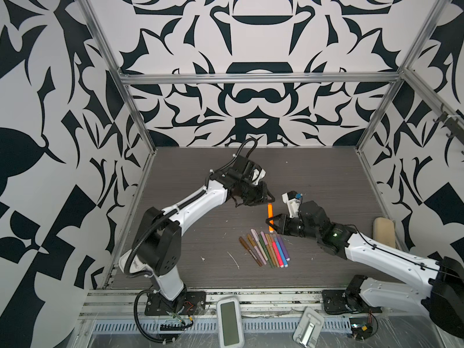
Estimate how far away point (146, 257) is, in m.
0.48
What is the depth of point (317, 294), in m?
0.77
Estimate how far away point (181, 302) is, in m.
0.67
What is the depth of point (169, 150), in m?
1.24
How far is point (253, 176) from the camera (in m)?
0.75
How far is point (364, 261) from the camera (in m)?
0.54
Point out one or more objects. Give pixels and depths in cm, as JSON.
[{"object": "blue highlighter pen", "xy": [285, 265], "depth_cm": 82.4}, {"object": "red highlighter pen", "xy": [273, 241], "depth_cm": 88.2}, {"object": "small white device", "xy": [307, 331], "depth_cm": 68.3}, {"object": "white tablet device", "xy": [230, 318], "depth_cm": 68.7}]
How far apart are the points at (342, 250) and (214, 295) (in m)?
0.48
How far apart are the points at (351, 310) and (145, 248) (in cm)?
68.3
